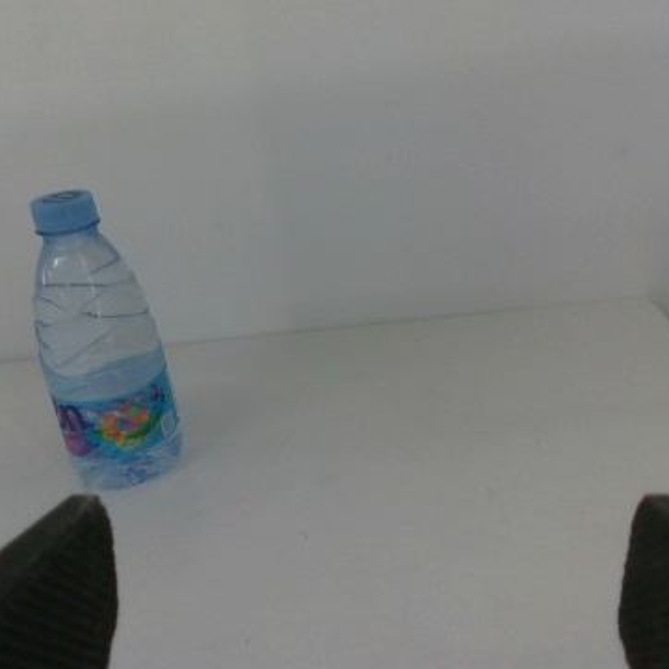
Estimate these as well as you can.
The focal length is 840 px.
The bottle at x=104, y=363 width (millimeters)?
About 63 millimeters.
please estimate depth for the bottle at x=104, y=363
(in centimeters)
44.6 centimeters from the camera.
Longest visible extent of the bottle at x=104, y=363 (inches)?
Somewhere around 6.5 inches.
